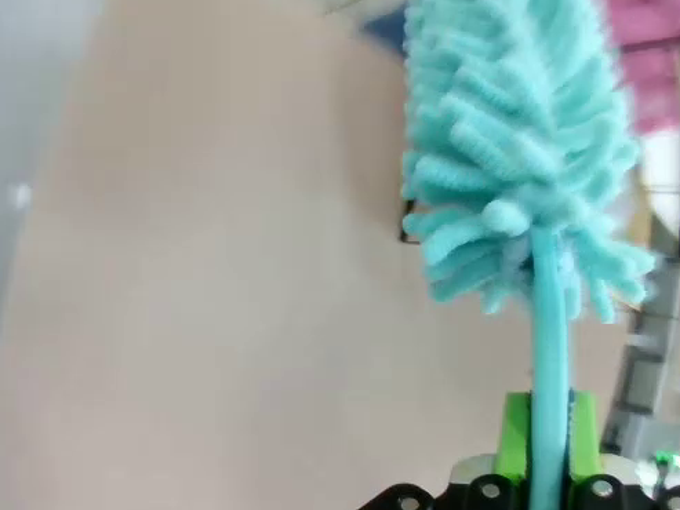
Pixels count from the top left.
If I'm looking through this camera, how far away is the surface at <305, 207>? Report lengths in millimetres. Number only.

556

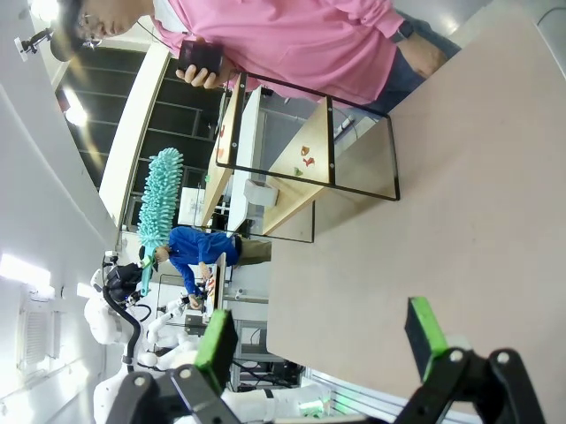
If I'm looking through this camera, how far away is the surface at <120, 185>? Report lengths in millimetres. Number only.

4796

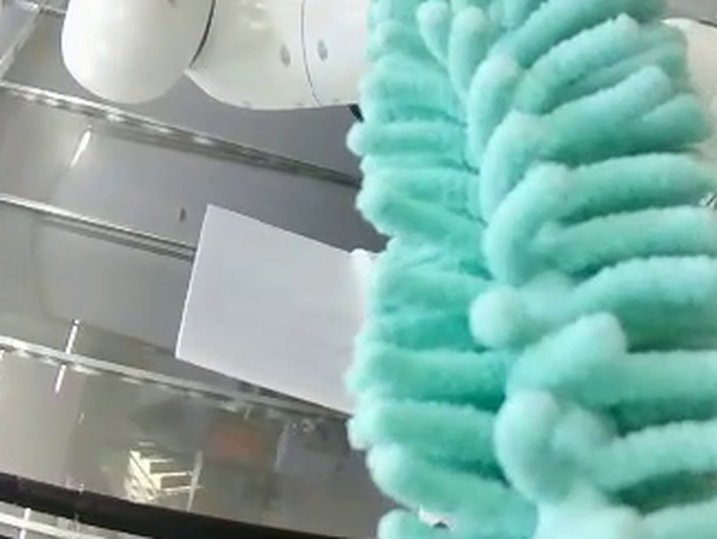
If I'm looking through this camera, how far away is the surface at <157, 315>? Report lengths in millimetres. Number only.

2952

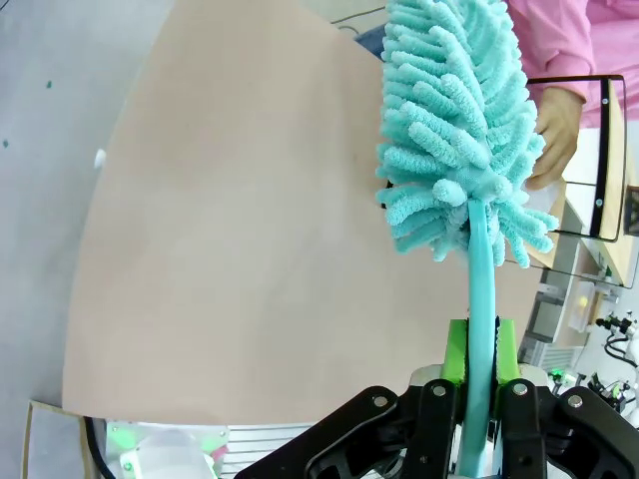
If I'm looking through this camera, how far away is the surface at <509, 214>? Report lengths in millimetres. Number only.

148

